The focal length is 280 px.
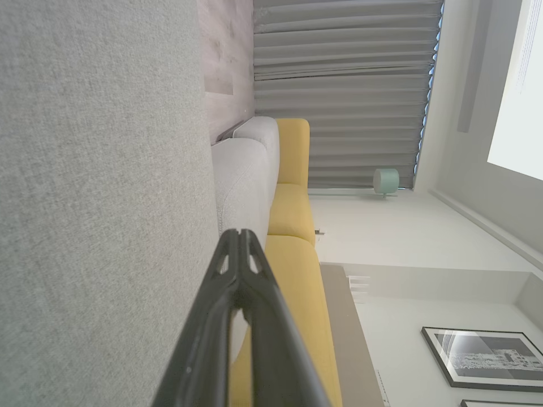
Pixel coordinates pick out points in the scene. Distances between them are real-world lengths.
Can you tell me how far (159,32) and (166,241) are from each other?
0.190 m

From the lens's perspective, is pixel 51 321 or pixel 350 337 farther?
pixel 350 337

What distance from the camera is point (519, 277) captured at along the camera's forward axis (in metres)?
1.909

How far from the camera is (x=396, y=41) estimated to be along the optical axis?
2.854 m

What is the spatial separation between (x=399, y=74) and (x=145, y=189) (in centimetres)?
332.9

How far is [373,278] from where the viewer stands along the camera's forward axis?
199.4cm

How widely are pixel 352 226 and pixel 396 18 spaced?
2049 mm

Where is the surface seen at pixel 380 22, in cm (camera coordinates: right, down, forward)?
(104.6, -174.4, 281.8)

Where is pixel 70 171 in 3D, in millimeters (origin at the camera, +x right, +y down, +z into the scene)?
(-102, -17, 129)

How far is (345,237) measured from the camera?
7.642 feet

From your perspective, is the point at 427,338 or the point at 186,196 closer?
the point at 186,196

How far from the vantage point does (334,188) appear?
136.34 inches

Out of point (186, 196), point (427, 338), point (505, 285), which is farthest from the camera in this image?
point (505, 285)

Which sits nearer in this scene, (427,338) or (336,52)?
(427,338)

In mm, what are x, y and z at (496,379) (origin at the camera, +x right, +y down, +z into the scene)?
(1108, 865, 1393)

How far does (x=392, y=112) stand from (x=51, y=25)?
132.80 inches

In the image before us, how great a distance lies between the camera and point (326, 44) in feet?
9.475

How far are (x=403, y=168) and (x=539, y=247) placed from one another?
1.458m

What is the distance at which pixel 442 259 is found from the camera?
2027 mm

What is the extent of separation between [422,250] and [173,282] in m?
2.266

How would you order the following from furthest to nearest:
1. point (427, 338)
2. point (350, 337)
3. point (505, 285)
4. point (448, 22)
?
1. point (448, 22)
2. point (505, 285)
3. point (427, 338)
4. point (350, 337)

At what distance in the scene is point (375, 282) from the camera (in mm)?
2002

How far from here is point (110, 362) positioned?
15.6 cm
